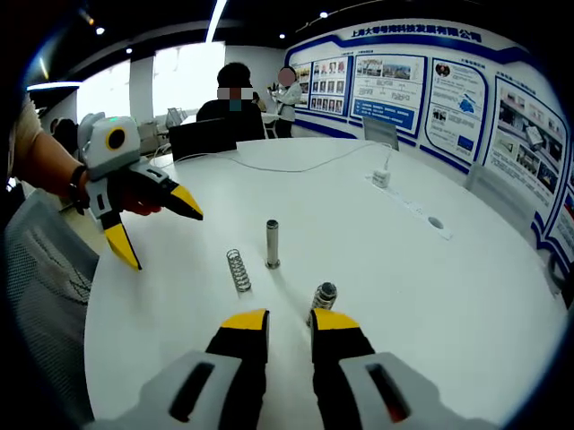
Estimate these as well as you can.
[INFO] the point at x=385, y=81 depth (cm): 170
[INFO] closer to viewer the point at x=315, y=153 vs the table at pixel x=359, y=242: table at pixel x=359, y=242
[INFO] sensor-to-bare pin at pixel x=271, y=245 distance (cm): 19
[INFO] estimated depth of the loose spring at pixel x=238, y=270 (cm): 19
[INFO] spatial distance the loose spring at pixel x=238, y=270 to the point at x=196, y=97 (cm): 472
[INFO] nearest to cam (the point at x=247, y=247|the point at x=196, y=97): point at x=247, y=247
